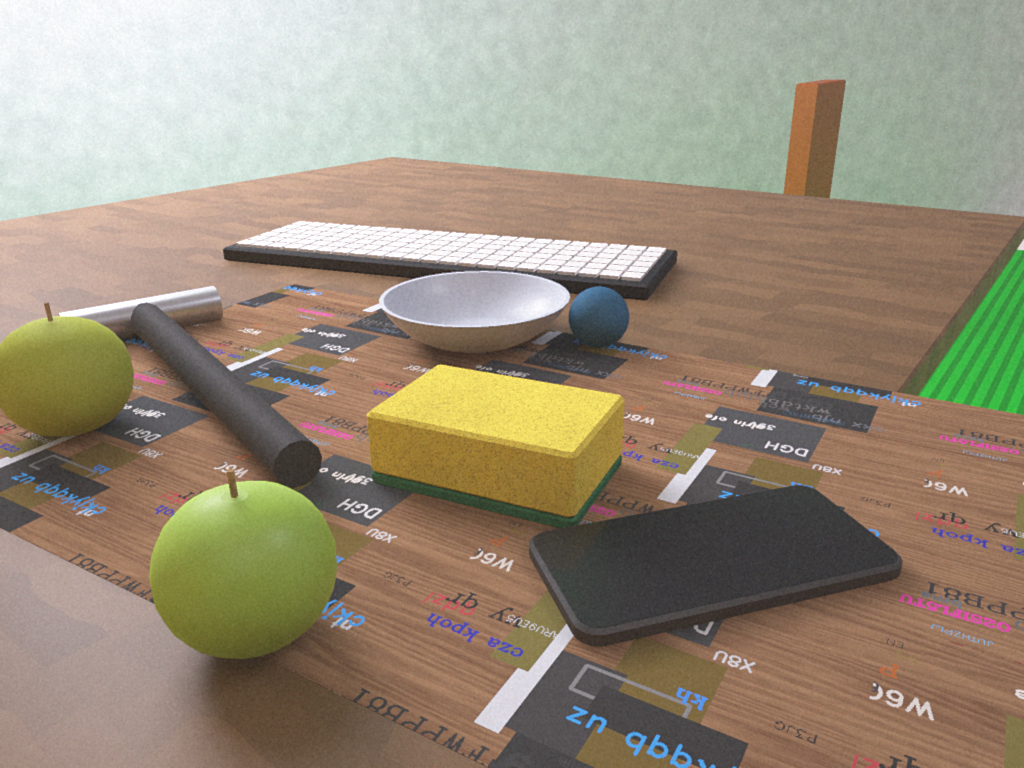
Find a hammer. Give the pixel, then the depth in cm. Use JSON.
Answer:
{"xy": [212, 377], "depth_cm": 47.0}

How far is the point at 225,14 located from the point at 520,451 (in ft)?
8.790

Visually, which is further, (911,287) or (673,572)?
(911,287)

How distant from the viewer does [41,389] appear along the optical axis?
0.420 metres

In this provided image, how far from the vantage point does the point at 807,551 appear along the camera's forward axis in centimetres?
33.2

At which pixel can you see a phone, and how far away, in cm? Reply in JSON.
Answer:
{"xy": [705, 563], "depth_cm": 32.5}

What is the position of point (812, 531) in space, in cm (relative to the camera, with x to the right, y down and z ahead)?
(12.8, 6.3, 34.5)

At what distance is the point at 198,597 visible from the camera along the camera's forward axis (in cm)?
26.0

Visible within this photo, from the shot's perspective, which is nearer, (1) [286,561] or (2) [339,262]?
(1) [286,561]

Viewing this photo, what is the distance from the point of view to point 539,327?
0.550 m

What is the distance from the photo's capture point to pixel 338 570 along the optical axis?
33.8cm

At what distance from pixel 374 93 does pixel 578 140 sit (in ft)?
2.720

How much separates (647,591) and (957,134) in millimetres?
4432

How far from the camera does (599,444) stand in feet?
1.232

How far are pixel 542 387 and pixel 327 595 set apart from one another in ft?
0.547

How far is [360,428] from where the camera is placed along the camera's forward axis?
1.514 ft

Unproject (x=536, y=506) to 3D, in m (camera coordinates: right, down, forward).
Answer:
(0.011, 0.055, 0.364)

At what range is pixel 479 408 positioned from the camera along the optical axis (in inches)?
15.39

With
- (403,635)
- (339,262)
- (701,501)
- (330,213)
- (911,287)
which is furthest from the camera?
(330,213)
